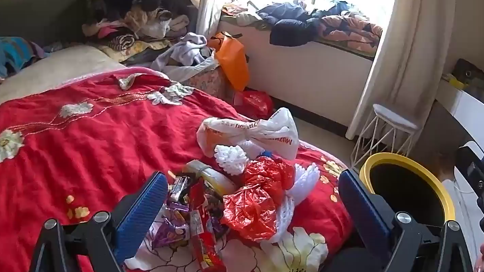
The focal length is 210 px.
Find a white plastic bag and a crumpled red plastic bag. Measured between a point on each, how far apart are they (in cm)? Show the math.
White plastic bag: at (260, 132), depth ≈ 32.7 cm
Crumpled red plastic bag: at (257, 202), depth ≈ 22.0 cm
Gap in the image plane ≈ 7.3 cm
Depth gap = 32.7 − 22.0 = 10.7 cm
Total distance = √(gap in the image plane² + depth gap²) = √(7.3² + 10.7²) = 13.0 cm
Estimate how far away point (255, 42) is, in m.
1.697
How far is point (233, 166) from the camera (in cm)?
26.5
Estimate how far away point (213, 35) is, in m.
1.861
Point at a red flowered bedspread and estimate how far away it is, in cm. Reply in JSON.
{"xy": [80, 146], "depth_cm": 28.5}
